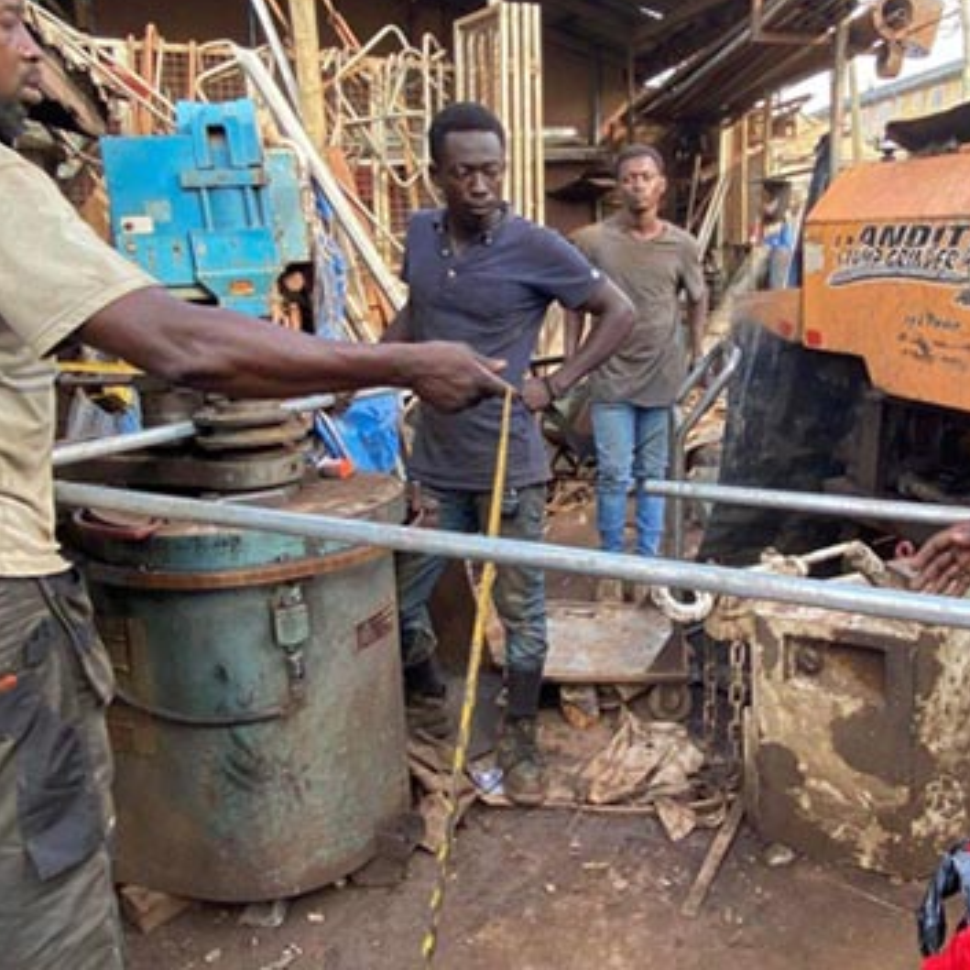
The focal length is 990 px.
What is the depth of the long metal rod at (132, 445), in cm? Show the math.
Endpoints: (50, 458), (195, 428)
Real span ~ 38.7 cm
Span in the image = sqrt((195 - 50)**2 + (458 - 428)**2) = 148 px
Depth = focal length * real span / span in the image = 990 * 38.7 / 148 = 258.9 cm
